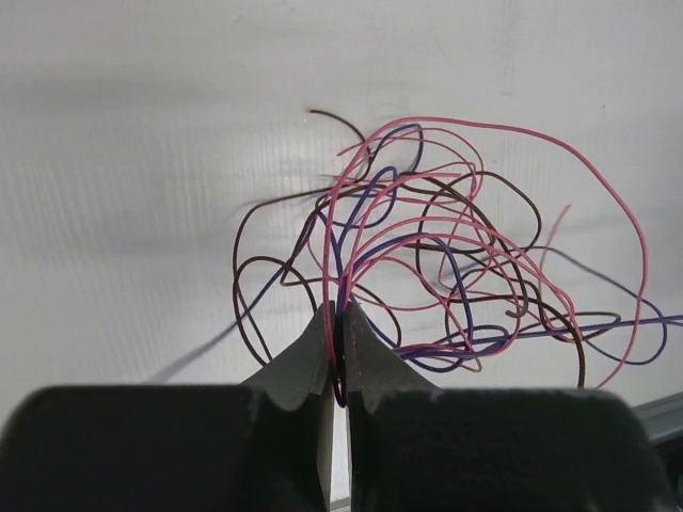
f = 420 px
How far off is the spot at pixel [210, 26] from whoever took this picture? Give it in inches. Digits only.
8.4
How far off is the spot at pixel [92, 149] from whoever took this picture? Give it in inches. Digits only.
8.3
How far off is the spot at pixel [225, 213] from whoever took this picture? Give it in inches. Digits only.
9.3
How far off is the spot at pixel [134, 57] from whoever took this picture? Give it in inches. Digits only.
8.1
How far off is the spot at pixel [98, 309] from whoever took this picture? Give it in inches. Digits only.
9.0
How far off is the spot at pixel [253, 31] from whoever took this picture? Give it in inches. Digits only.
8.6
